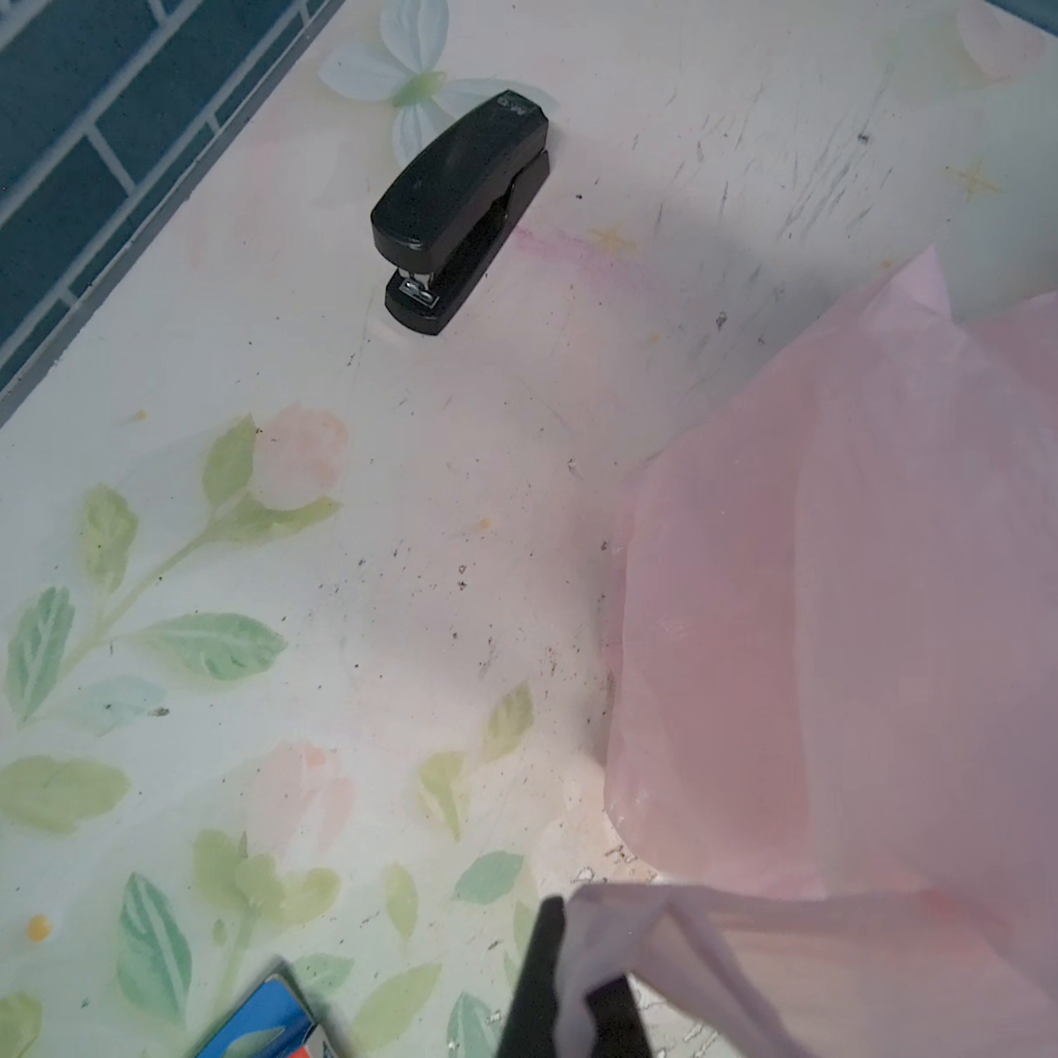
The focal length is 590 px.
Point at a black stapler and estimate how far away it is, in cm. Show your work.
Location: (450, 207)
Edge pixels: (385, 302), (528, 99)
Apparent span = sqrt((528 - 385)**2 + (302 - 99)**2) = 248 px
Real span ~ 10.6 cm
Distance = focal length * real span / apparent span = 590 * 10.6 / 248 = 25.2 cm
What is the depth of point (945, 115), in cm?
32.5
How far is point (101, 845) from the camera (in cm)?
22.0
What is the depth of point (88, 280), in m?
0.323
